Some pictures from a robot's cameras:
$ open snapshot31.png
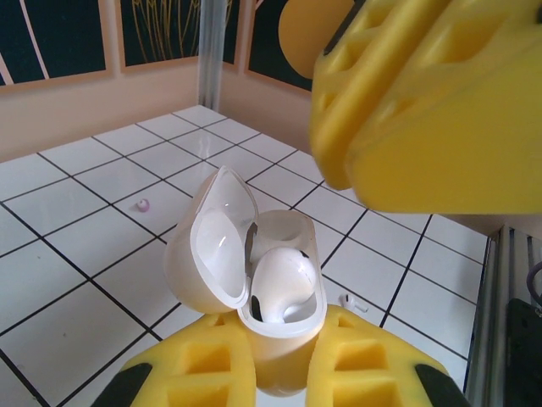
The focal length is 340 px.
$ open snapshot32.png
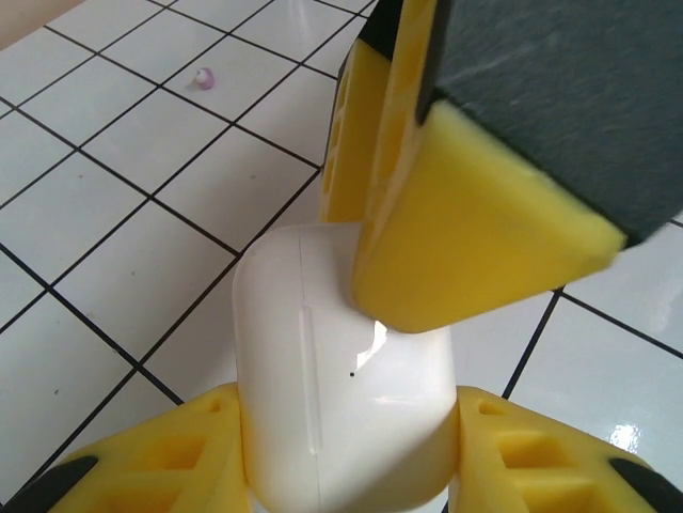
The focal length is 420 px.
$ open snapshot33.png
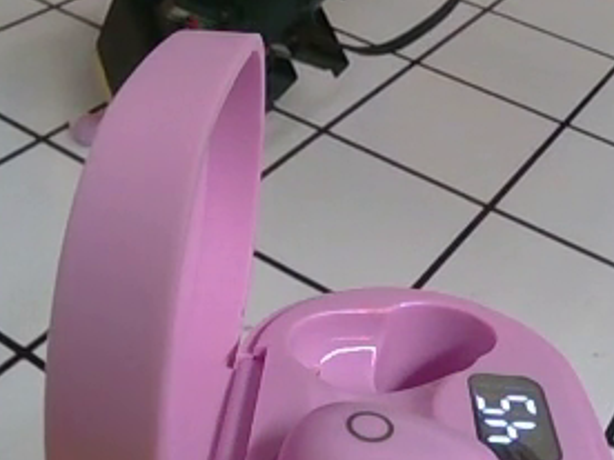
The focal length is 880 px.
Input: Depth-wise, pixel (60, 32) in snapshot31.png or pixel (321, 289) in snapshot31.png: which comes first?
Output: pixel (321, 289) in snapshot31.png
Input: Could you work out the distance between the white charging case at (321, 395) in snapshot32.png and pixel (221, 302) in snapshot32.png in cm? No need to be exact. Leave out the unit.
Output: 23
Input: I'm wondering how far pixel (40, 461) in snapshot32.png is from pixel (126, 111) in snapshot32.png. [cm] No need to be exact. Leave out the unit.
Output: 30
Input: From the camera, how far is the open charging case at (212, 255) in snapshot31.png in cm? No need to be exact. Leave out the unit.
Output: 8
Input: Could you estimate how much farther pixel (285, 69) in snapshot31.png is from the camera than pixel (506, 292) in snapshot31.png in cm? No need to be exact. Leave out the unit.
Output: 26
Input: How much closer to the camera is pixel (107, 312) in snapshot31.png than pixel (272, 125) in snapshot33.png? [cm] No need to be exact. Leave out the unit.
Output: 11
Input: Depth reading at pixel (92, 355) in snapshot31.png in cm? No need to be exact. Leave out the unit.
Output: 32
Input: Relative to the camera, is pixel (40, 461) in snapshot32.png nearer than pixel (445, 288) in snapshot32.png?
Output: No.
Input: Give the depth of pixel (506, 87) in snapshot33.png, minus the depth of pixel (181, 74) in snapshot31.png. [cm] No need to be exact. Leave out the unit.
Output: -26
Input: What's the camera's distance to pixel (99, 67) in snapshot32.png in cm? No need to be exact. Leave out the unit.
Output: 43
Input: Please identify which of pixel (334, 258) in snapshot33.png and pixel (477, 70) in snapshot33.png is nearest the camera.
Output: pixel (334, 258) in snapshot33.png
